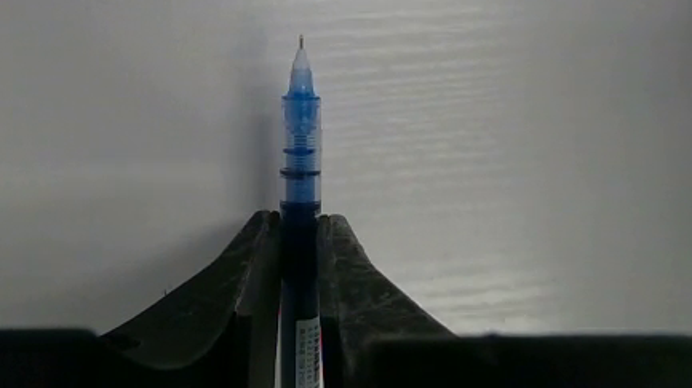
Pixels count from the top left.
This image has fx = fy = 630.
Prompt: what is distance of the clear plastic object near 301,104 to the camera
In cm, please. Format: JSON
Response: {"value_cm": 14.3}

